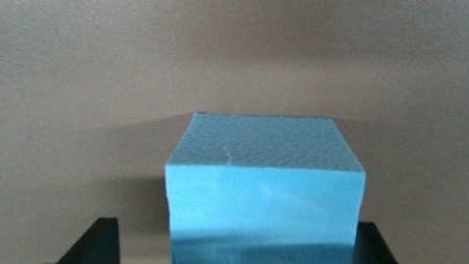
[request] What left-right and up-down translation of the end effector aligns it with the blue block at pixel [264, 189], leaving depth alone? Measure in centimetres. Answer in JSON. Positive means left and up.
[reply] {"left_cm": -1.1, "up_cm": 3.9}
